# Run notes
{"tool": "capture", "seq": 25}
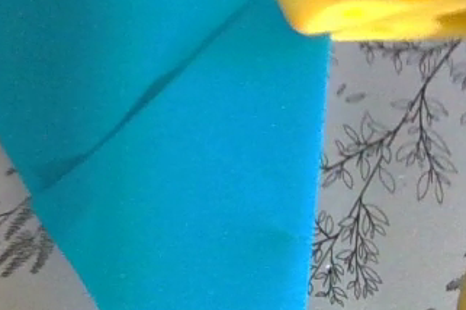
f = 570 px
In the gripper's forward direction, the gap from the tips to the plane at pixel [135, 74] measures 50 millimeters.
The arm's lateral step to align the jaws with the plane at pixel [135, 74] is 10 millimeters to the left.
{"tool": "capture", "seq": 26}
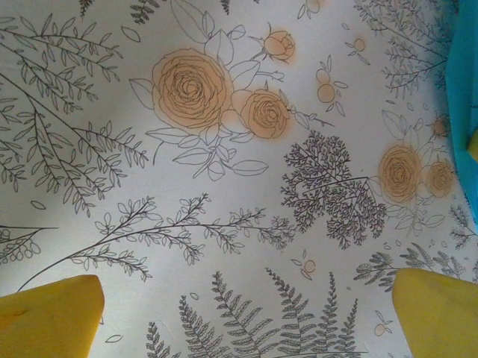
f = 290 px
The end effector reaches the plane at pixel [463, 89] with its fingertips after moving 156 millimeters to the right, 40 millimeters up and 144 millimeters forward.
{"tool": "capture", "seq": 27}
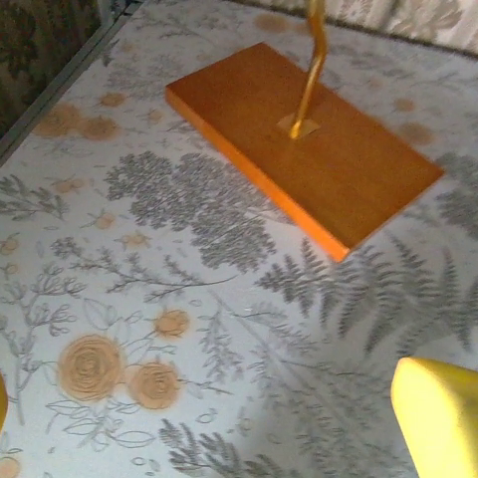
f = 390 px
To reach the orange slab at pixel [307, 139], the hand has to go right.
